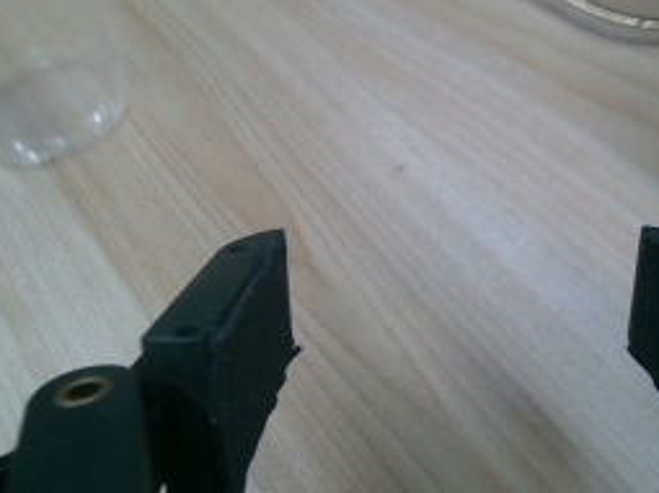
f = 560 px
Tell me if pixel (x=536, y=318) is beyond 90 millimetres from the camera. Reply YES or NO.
YES
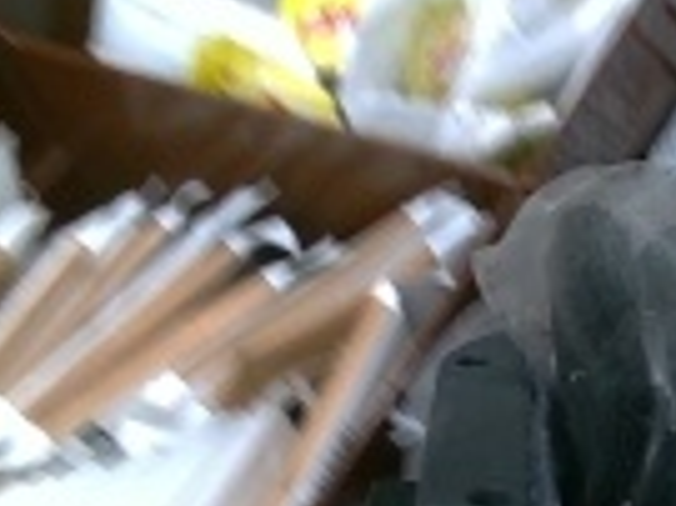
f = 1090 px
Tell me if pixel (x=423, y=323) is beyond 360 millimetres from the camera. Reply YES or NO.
NO
